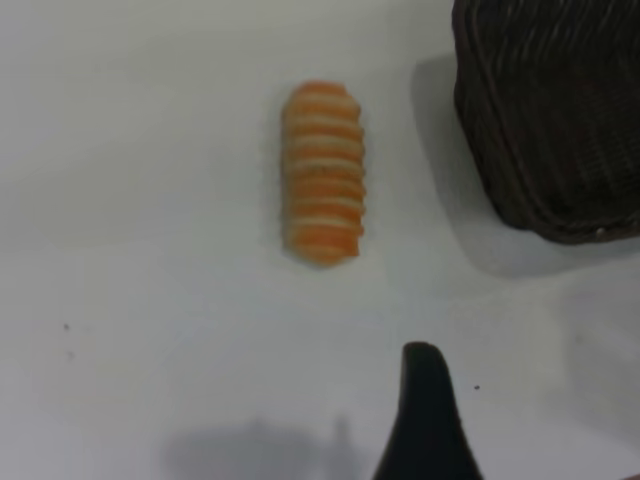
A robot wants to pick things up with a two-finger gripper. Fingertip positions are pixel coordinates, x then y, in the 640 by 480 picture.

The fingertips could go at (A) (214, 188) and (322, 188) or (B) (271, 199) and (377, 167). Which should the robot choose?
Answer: B

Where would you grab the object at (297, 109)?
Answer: [[268, 174], [374, 176]]

